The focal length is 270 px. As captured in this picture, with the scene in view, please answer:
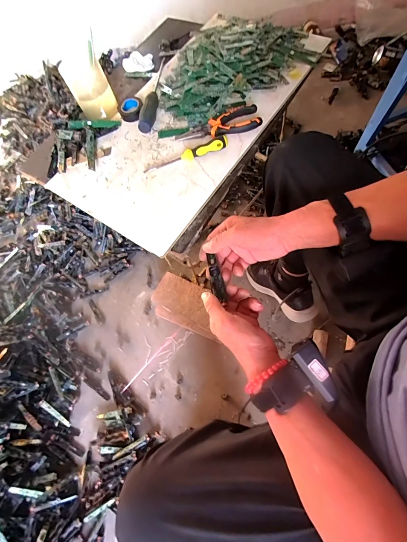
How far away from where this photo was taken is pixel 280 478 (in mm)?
295

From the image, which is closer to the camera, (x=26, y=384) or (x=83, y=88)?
(x=83, y=88)

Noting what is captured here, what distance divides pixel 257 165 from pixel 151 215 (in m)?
0.589

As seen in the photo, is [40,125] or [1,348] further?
[40,125]

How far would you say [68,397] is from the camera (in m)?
0.763

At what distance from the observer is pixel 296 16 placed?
0.992m

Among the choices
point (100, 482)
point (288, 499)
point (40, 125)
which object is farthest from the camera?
point (40, 125)

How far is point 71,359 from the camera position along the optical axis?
0.815 m

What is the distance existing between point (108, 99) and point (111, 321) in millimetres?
597

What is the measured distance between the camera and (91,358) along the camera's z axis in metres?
0.819

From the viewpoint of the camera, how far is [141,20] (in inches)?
41.63

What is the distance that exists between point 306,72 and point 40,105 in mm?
1135

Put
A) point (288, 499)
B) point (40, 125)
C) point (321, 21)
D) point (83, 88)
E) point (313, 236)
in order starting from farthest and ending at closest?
point (40, 125), point (321, 21), point (83, 88), point (313, 236), point (288, 499)

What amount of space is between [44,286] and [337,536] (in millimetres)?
915

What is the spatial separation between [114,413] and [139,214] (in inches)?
22.24

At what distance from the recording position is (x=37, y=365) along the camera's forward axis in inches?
31.37

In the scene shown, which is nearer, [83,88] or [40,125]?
[83,88]

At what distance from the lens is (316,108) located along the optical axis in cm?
98.7

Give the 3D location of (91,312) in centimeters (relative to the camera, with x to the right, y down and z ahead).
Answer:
(-35.2, 13.3, 86.4)

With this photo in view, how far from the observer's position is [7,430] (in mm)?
689

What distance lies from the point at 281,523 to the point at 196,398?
19.42 inches

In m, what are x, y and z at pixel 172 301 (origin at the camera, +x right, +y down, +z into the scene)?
(-0.087, 0.087, 0.772)

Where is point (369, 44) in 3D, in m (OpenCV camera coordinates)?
(0.562, -0.767, 0.928)
